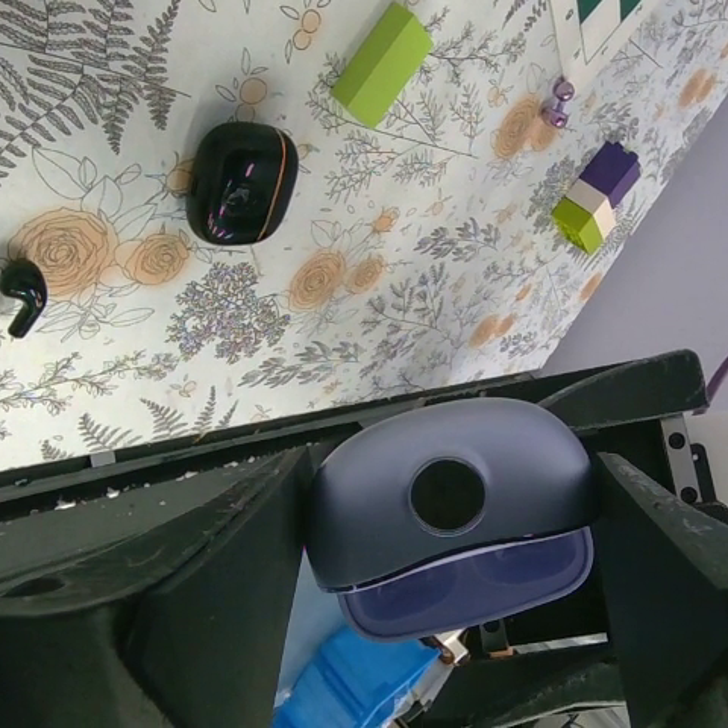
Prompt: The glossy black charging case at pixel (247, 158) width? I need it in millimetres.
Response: 41 millimetres

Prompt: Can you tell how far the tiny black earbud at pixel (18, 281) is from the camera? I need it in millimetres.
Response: 227 millimetres

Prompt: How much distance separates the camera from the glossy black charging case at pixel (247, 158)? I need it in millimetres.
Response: 257 millimetres

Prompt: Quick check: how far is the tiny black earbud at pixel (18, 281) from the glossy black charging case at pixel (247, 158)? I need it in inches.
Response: 3.7 inches

